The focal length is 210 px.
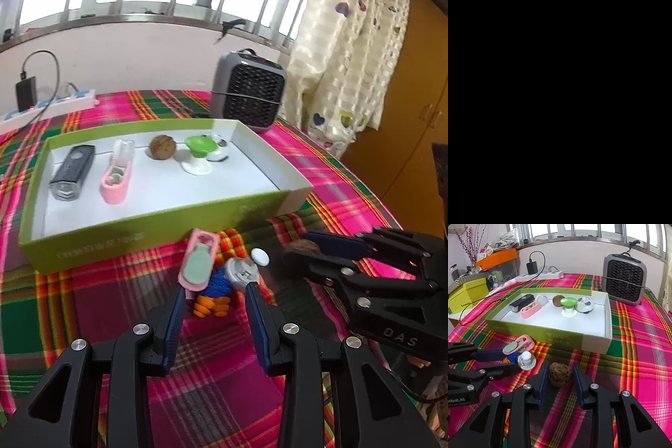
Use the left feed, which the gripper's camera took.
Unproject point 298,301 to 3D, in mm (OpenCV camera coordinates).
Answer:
(56, 57, 145)

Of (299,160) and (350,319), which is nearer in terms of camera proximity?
(350,319)

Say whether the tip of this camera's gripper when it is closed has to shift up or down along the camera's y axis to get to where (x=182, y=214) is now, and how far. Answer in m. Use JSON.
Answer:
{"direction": "up", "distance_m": 0.047}

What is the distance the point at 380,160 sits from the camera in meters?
0.792

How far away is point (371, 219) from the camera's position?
26.6 cm

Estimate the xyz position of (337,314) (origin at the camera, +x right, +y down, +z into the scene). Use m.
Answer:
(0.094, 0.072, 0.145)

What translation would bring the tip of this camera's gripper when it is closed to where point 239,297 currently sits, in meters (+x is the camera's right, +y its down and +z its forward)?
(0.017, 0.008, 0.008)

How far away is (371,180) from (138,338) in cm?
114.0

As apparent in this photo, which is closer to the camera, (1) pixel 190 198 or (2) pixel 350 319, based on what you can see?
(2) pixel 350 319

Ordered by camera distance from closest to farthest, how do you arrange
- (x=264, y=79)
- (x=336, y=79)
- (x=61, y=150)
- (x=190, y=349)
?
(x=190, y=349), (x=61, y=150), (x=264, y=79), (x=336, y=79)

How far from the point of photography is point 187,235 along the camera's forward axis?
0.152m

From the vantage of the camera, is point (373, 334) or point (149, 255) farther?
point (149, 255)

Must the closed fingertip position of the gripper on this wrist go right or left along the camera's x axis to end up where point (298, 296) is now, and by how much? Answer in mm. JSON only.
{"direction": "right", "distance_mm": 63}

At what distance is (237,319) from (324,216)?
0.164 meters

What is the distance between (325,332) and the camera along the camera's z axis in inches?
5.18

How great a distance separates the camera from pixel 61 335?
8.5 centimetres

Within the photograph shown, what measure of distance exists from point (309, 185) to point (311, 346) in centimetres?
16.4

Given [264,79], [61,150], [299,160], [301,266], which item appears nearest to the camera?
[301,266]

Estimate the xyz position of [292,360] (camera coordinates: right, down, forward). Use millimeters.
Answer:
(25, 48, 62)

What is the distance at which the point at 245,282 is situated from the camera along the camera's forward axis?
129 millimetres

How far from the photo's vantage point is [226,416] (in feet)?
0.266

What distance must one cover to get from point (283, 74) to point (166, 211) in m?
0.298

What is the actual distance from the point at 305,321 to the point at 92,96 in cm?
46.2

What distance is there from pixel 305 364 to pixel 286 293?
0.094 meters

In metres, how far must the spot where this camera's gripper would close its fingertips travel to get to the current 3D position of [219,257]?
0.030

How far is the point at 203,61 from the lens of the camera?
0.482 m

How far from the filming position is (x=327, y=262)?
0.124 m
